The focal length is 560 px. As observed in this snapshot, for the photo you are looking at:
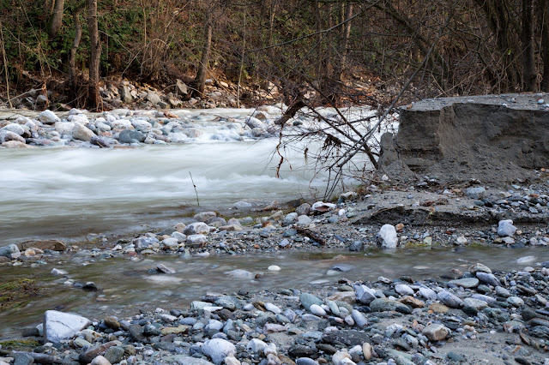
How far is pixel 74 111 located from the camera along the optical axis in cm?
1266

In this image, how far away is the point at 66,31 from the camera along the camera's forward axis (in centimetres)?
1585

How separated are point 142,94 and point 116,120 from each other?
13.0 ft

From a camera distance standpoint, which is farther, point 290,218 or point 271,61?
point 271,61

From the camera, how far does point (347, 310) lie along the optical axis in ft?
7.80

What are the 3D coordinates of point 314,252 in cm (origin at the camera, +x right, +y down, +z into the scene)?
(26, 46, 366)

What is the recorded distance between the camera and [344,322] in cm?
230

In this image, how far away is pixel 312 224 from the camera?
422cm

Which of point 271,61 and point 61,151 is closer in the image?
point 271,61

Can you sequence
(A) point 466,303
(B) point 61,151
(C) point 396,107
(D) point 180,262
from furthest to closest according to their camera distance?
(B) point 61,151 > (C) point 396,107 > (D) point 180,262 > (A) point 466,303

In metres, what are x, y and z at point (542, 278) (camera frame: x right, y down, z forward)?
(1.34, 0.48, 2.78)

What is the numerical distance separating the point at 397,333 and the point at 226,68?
17.7 m

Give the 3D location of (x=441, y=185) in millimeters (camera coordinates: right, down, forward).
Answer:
(1378, 25, 4590)

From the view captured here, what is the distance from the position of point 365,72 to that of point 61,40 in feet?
38.2

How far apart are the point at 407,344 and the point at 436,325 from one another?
0.19 metres

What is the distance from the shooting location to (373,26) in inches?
297

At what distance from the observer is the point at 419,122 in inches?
193

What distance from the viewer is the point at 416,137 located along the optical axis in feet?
16.2

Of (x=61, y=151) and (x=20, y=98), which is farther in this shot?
(x=20, y=98)

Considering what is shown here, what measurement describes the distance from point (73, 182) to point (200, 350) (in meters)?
6.29

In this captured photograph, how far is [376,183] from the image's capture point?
4781 millimetres

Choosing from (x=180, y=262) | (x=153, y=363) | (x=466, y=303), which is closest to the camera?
(x=153, y=363)

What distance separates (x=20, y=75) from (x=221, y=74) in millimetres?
6616
